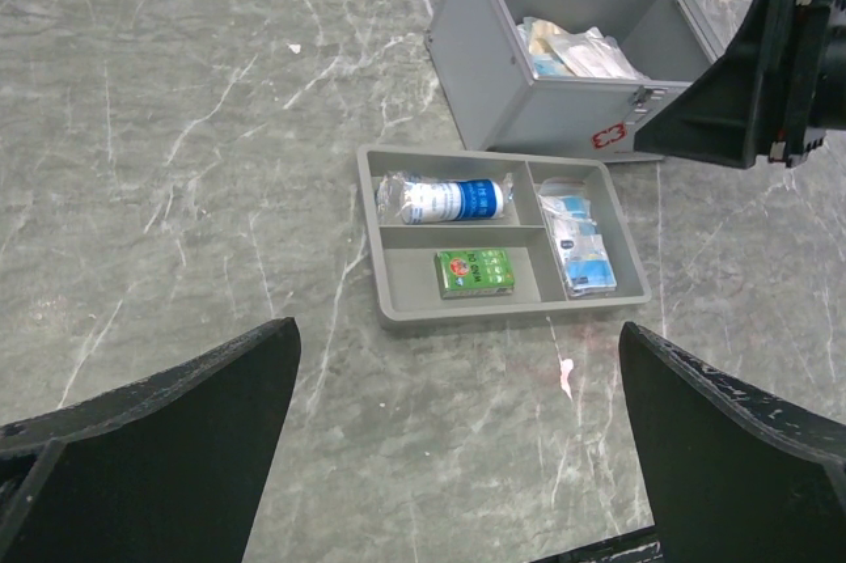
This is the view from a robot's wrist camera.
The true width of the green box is 0.036 meters.
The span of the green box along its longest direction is 0.061 meters.
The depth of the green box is 0.432 meters.
